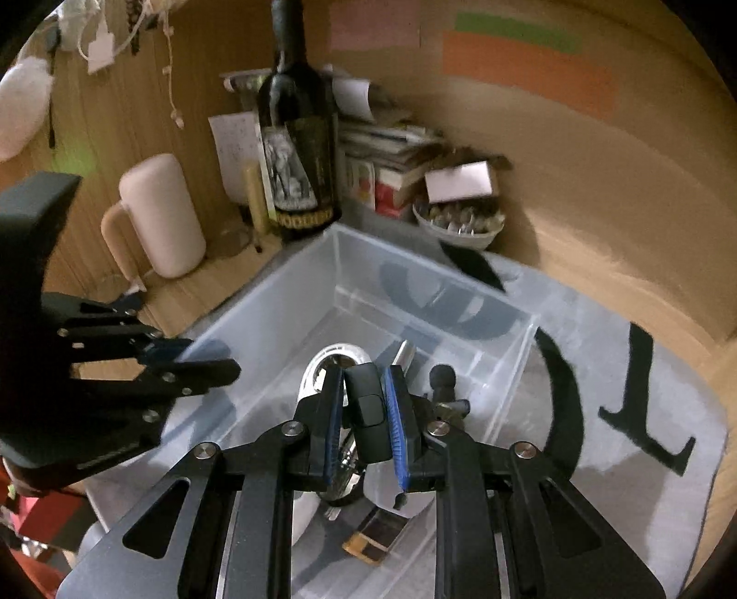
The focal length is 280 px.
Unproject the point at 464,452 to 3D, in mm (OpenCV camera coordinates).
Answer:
(27, 38, 64)

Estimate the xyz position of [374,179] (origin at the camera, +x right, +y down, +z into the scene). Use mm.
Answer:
(15, -138, 288)

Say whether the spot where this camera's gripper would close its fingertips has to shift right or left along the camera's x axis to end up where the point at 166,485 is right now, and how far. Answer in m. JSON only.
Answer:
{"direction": "left", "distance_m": 0.049}

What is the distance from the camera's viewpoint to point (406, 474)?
0.063 m

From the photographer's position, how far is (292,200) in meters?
0.263

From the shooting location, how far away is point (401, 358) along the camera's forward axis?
0.682 ft

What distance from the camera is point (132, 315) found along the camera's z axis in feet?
0.459

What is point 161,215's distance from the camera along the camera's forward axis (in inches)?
10.05

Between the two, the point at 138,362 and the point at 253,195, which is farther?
the point at 253,195

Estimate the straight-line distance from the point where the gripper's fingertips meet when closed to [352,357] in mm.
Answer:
50

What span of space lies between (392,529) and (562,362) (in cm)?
20.0

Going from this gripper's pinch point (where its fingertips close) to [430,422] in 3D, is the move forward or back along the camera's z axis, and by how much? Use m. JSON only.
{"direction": "back", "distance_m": 0.050}

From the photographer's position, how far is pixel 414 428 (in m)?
0.076

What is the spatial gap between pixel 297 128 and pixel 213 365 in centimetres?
20.2

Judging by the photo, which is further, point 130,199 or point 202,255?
point 202,255

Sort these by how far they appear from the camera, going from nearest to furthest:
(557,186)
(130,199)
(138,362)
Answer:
(138,362) < (130,199) < (557,186)

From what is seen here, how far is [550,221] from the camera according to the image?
285 millimetres

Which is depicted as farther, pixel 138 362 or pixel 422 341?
pixel 422 341

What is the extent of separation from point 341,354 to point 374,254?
0.253 feet

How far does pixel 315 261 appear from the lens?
0.691 feet

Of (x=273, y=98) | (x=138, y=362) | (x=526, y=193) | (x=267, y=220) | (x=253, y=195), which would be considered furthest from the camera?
(x=267, y=220)

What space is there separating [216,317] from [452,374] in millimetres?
223

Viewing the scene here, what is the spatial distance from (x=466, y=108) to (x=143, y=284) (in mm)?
460

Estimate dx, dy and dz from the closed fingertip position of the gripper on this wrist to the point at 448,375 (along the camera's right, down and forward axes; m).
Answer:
(0.061, 0.012, 0.062)

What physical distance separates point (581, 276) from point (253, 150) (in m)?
0.465

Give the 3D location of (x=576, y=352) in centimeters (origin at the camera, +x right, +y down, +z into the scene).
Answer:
(20.7, 4.4, 21.4)

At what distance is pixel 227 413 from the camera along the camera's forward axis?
0.190 m
